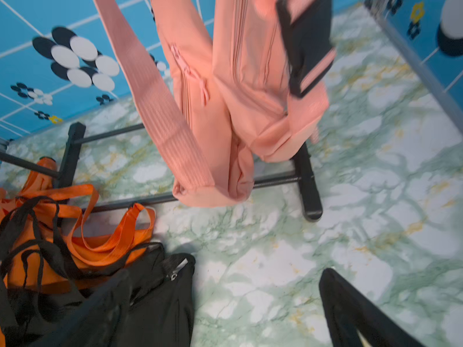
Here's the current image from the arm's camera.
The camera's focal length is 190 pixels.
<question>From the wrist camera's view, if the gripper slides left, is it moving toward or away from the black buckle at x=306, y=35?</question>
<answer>Away from</answer>
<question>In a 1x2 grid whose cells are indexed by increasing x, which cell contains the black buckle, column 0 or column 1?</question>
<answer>Column 1</answer>
